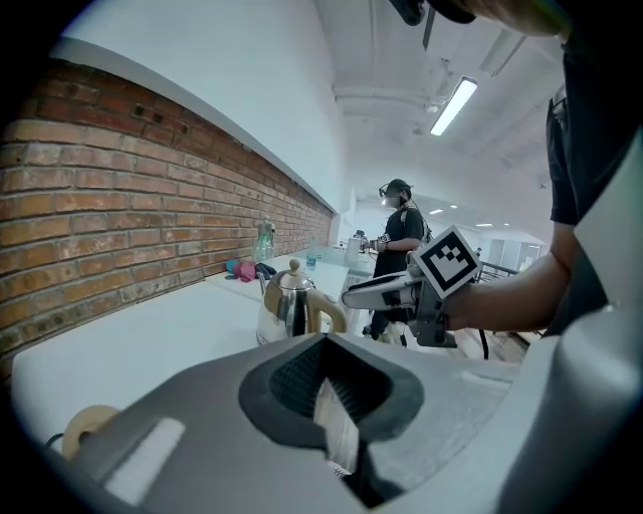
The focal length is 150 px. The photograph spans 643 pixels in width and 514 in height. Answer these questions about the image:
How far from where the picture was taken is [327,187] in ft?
6.294

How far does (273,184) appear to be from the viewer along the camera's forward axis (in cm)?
102.3

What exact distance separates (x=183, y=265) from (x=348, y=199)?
3.571m

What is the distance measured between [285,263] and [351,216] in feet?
10.943

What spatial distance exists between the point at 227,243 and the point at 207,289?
285 millimetres

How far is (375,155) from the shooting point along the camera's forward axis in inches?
115.04

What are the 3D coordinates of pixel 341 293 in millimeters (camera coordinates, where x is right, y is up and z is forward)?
(82, -187, 743)

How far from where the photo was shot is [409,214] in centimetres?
105.1

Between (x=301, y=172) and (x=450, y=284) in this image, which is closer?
(x=450, y=284)

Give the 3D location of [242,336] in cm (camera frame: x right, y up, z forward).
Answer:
(-21.5, -21.1, 34.2)

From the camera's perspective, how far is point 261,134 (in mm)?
595

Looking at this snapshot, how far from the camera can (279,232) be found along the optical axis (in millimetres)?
1251

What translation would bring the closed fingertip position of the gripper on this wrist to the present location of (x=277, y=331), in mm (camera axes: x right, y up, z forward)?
(-108, -108, 187)

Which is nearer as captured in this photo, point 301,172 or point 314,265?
point 314,265

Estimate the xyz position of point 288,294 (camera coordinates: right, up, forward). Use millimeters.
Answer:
(-74, -79, 303)

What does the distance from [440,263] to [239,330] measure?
0.468 metres

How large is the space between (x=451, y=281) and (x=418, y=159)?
373.8cm

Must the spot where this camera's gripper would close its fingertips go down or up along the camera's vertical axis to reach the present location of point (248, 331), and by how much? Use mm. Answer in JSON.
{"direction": "down", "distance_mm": 154}

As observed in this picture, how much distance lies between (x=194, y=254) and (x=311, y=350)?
2.336 ft

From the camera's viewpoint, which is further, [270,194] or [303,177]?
[303,177]

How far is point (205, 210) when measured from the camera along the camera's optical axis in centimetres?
55.4

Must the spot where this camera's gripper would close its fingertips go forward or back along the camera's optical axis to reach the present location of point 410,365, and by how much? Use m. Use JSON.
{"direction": "back", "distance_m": 0.054}

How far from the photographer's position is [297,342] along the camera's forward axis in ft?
0.311

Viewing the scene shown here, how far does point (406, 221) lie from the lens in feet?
3.494

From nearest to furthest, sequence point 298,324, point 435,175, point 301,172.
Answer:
point 298,324 < point 301,172 < point 435,175

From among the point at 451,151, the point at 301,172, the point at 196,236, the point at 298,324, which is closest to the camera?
the point at 298,324

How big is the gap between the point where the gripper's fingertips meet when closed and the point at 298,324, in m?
0.224
